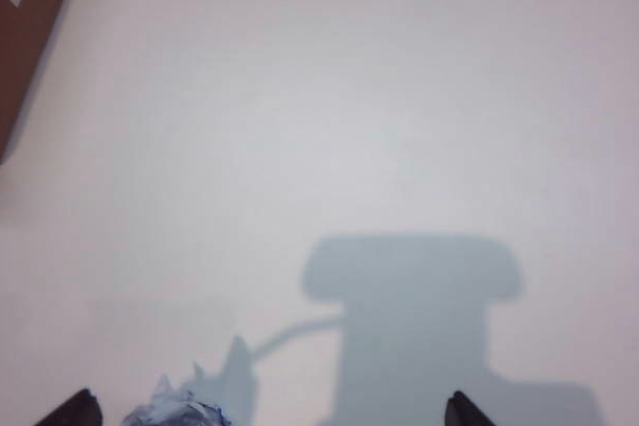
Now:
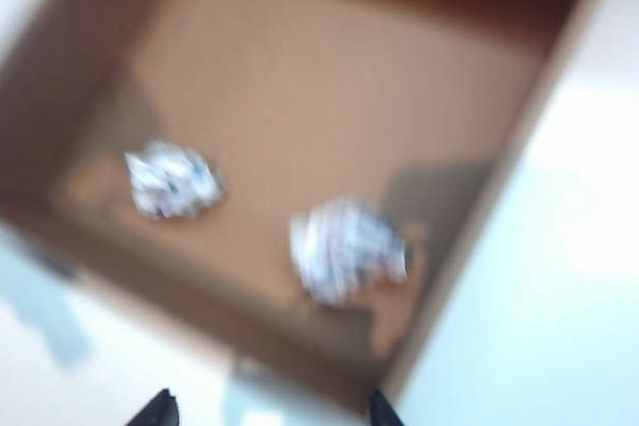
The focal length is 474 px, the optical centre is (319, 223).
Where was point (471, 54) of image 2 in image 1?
out of view
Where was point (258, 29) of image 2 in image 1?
out of view
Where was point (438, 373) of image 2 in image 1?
[27, 136]
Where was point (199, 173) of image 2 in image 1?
out of view
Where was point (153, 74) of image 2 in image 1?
out of view
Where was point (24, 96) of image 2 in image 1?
out of view
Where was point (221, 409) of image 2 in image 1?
out of view
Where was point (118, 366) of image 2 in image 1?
out of view
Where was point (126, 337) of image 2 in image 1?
out of view
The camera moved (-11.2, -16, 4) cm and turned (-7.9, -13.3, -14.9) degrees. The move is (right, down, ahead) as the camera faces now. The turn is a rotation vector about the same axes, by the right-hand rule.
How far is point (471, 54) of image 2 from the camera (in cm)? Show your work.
Match in image 1: out of view, so can't triangulate
Depth by eye ≈ 22.0 cm
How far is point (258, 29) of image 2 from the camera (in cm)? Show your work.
Match in image 1: out of view, so can't triangulate
Depth by eye ≈ 24.9 cm
